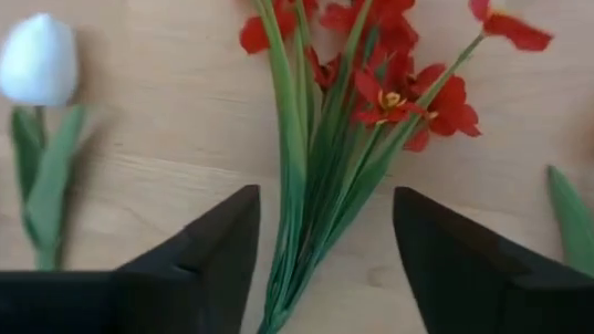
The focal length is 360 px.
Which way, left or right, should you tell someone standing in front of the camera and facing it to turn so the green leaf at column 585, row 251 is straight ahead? left
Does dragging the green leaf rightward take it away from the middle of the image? yes
